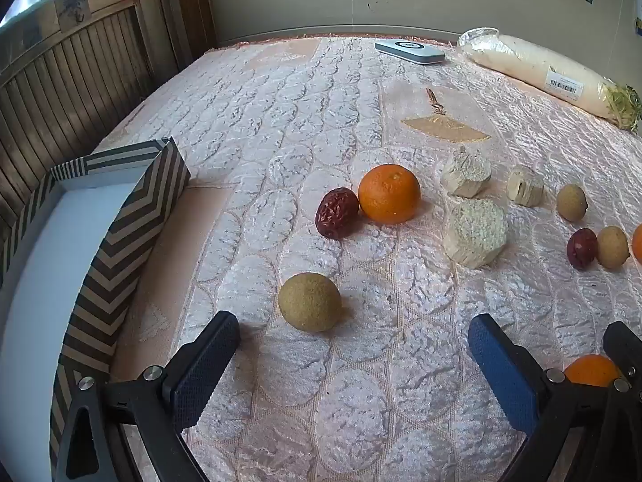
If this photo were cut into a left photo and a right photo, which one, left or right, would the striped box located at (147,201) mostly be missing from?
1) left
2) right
2)

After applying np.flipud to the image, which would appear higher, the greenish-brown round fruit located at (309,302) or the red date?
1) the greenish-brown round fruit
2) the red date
1)

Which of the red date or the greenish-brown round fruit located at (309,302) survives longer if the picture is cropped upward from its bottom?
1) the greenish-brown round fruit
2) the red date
2)

